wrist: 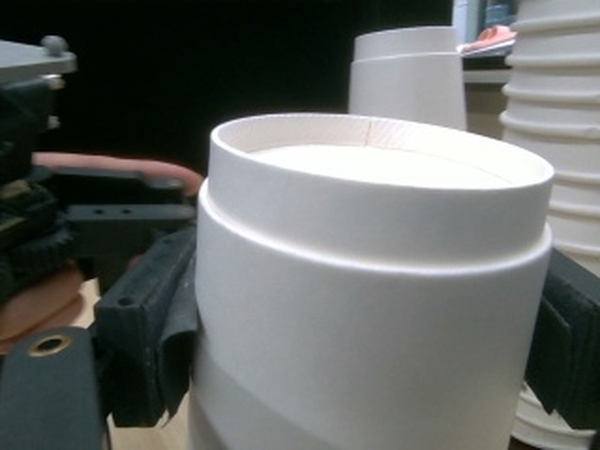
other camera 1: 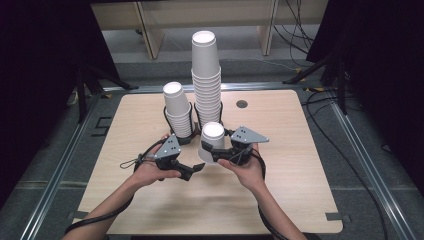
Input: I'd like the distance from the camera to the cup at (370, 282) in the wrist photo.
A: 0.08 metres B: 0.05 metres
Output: B: 0.05 metres
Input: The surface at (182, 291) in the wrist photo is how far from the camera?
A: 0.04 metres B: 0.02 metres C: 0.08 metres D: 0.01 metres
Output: C: 0.08 metres
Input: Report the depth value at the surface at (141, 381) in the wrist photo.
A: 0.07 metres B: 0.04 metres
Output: A: 0.07 metres
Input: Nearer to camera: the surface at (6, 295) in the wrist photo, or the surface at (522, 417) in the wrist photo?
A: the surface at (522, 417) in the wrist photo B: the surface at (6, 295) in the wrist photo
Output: B: the surface at (6, 295) in the wrist photo
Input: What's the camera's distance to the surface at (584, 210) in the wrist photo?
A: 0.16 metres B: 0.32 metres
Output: A: 0.16 metres
